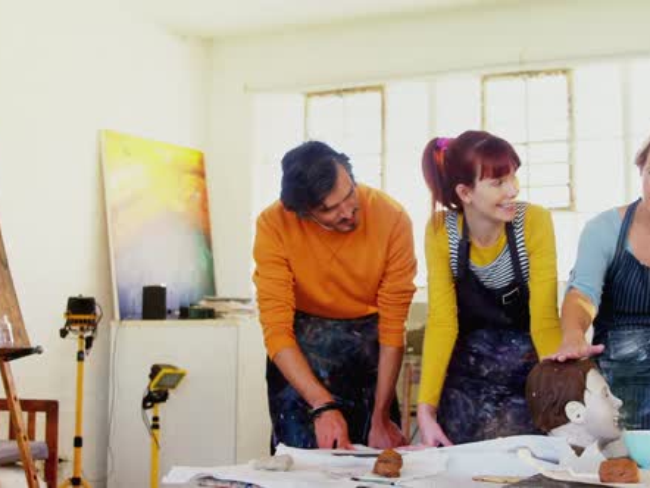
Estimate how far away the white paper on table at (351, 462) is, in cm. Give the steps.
Edge pixels: (276, 453), (447, 459)
Actual span ≈ 26.8 cm
Span in pixels = √((447 - 276)² + (459 - 453)²) = 171 px
Focal length ≈ 970 px
Depth = focal length × actual span / span in pixels = 970 × 26.8 / 171 = 152.0 cm
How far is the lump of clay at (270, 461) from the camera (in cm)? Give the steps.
Edge pixels: (252, 464), (293, 462)
Actual span ≈ 6.2 cm
Span in pixels = √((293 - 252)² + (464 - 462)²) = 41 px
Depth = focal length × actual span / span in pixels = 970 × 6.2 / 41 = 146.7 cm
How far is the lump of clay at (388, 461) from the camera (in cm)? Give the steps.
Edge pixels: (373, 464), (403, 464)
Actual span ≈ 4.3 cm
Span in pixels = 403 - 373 = 30 px
Depth = focal length × actual span / span in pixels = 970 × 4.3 / 30 = 139.0 cm
